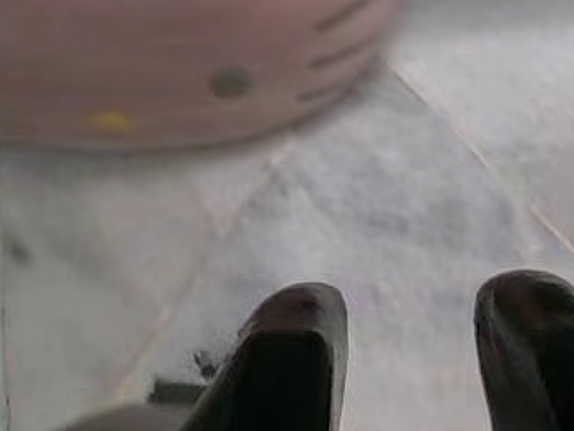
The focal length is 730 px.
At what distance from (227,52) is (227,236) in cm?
19.9

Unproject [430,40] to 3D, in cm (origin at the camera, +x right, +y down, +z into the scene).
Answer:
(12.9, -15.8, 64.7)

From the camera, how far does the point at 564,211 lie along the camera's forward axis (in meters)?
0.624

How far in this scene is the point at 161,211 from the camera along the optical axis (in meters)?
0.656

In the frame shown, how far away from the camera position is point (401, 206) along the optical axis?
0.637 metres

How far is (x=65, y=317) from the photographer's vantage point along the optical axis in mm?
658

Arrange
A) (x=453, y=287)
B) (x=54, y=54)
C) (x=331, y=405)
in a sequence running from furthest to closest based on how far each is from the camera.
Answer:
(x=453, y=287), (x=54, y=54), (x=331, y=405)

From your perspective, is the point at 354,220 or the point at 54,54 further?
the point at 354,220

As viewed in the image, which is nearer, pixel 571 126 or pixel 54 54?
pixel 54 54

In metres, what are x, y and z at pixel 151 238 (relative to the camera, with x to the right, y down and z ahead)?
(-0.121, 0.021, 0.656)

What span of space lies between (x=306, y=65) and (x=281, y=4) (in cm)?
7.9

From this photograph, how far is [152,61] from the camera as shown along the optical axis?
1.631 ft

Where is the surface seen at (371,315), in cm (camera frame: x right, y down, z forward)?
(7.4, 8.9, 63.2)

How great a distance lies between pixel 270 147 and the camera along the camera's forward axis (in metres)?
0.651

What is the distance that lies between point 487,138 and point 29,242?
0.421m

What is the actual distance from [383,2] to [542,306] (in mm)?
488

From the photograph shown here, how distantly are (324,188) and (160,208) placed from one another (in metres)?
0.148

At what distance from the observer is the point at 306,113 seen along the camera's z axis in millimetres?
617

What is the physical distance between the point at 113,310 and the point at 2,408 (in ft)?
0.432

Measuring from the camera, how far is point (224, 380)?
0.239 feet

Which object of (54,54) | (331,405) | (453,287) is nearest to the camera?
(331,405)

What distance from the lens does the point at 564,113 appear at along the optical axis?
63.1 cm
